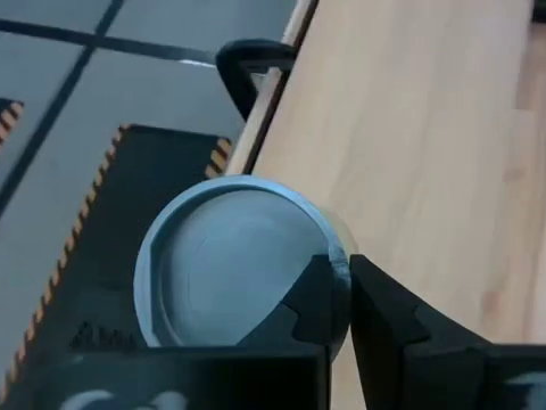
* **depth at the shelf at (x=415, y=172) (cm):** 27.7
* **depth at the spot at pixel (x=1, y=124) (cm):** 170.0
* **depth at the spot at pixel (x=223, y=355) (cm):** 3.6
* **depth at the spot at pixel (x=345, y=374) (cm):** 24.4
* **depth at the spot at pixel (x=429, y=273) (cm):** 25.0
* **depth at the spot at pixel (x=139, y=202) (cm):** 135.9
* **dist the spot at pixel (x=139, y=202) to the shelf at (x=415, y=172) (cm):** 123.0
